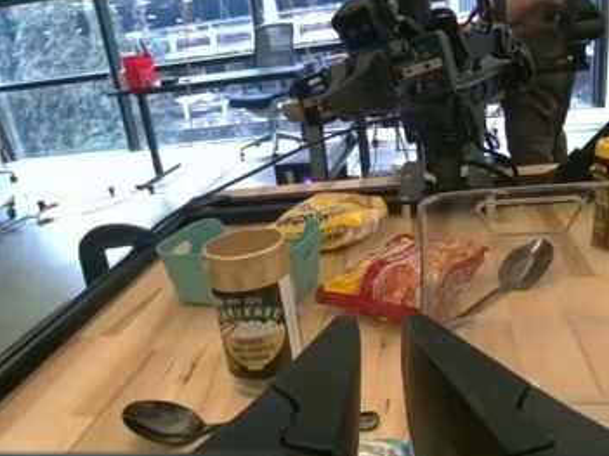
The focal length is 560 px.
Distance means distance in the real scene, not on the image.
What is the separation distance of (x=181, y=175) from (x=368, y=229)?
13.003 ft

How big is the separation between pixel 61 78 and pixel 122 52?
1.868 feet

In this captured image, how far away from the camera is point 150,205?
3.925 metres

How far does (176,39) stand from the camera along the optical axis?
441.1 centimetres

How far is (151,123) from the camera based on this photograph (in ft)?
14.993

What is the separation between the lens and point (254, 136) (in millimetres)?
4538

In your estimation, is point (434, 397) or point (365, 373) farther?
point (365, 373)

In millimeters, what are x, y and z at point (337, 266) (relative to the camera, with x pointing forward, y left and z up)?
(622, -37, -43)

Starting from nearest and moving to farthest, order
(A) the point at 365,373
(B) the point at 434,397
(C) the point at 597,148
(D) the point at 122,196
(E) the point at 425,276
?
(B) the point at 434,397 → (A) the point at 365,373 → (E) the point at 425,276 → (C) the point at 597,148 → (D) the point at 122,196

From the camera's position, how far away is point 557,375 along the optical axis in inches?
15.09

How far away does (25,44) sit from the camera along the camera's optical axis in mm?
4585

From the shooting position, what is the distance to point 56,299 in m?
2.901

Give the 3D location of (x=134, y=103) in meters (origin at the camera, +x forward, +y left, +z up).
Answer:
(4.604, 1.353, 0.997)

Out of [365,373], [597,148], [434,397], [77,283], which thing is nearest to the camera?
[434,397]

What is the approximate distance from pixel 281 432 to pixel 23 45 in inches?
206.73

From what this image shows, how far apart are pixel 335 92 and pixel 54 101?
471.6cm

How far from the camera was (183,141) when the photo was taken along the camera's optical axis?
4.628 metres

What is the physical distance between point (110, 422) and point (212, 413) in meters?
0.076

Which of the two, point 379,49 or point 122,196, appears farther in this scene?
point 122,196

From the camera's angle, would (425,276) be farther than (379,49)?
No

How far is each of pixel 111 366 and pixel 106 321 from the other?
93 millimetres

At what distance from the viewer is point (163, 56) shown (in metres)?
4.480

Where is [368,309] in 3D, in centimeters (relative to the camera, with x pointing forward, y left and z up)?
(48.0, -5.6, -7.0)
